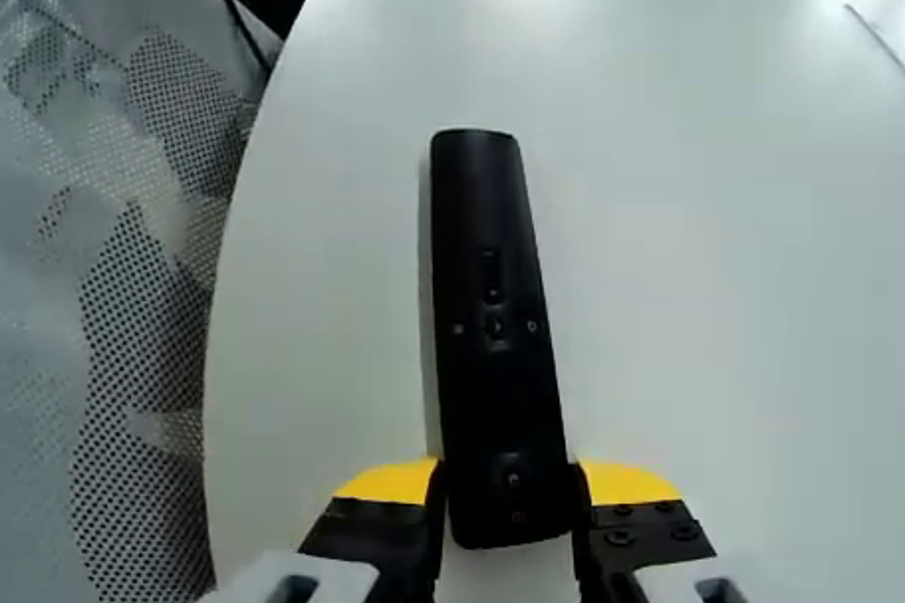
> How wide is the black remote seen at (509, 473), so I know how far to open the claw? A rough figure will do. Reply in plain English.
The black remote seen at (509, 473) is roughly 4 cm across.
